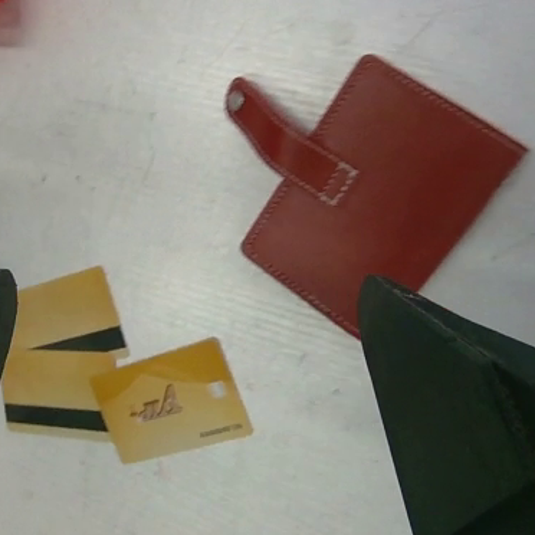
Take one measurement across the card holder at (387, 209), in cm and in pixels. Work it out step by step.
Actual size ~ 12.4 cm
Opposite edges: (231, 86), (450, 250)
Size in pixels = sqrt((450 - 231)**2 + (250 - 86)**2) = 274 px
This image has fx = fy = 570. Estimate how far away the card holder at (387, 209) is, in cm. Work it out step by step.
Distance from the camera = focal length * actual size / size in pixels = 570 * 12.4 / 274 = 25.8 cm
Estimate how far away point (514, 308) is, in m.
0.238
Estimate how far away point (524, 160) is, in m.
0.232
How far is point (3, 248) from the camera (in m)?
0.344
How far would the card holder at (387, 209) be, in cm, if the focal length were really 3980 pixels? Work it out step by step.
Distance from the camera = focal length * actual size / size in pixels = 3980 * 12.4 / 274 = 180.1 cm
